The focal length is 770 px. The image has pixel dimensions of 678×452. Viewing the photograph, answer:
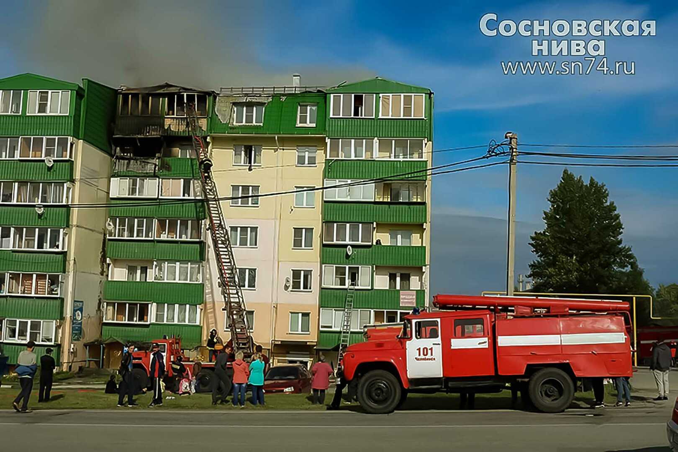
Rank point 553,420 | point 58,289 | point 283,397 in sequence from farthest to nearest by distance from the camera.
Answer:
point 58,289 → point 283,397 → point 553,420

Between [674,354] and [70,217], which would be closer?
[674,354]

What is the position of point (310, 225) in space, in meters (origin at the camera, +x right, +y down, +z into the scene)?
(-1.78, -0.04, 47.88)

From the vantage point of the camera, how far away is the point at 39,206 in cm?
4547

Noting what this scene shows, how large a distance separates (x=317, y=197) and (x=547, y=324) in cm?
2943

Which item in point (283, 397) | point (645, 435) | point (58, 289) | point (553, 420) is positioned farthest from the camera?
point (58, 289)

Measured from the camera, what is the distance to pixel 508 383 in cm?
2030

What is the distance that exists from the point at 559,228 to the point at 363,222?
30206mm

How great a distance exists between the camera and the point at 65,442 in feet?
46.4

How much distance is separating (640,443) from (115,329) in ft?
128

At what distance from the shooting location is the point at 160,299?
4706 cm

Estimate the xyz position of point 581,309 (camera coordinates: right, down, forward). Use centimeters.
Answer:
(637, 220, 2028)

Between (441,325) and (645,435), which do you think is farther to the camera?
(441,325)

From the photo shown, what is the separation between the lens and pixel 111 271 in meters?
48.8

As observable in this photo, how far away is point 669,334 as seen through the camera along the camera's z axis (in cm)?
5253

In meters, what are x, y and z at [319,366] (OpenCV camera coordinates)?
(-0.56, 4.15, 22.69)

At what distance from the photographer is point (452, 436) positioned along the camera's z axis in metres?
14.9

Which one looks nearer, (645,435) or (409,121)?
(645,435)

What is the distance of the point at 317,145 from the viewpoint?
48.7m

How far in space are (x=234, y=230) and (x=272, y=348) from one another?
7.74 metres

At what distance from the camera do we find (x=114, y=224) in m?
48.5

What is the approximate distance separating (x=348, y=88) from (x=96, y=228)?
1791 centimetres

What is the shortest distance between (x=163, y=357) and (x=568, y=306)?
1445 cm
